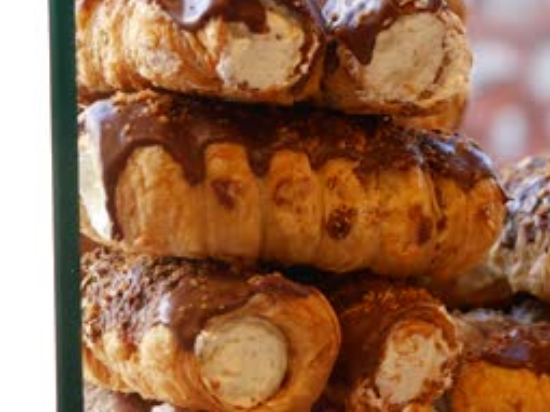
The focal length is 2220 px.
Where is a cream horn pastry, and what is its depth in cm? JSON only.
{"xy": [285, 188], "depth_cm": 58.0}
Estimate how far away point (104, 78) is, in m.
0.581
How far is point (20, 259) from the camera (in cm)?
51.8
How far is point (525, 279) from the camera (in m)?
0.683
